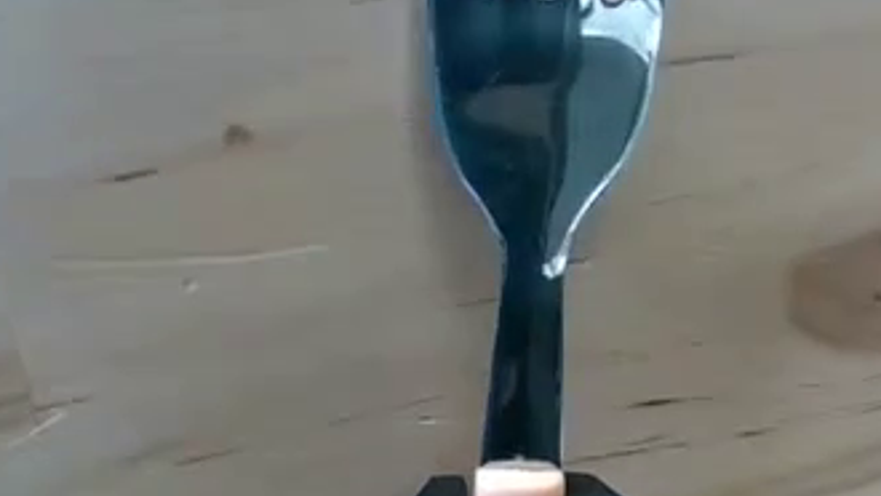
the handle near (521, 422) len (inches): 1
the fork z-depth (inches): 4
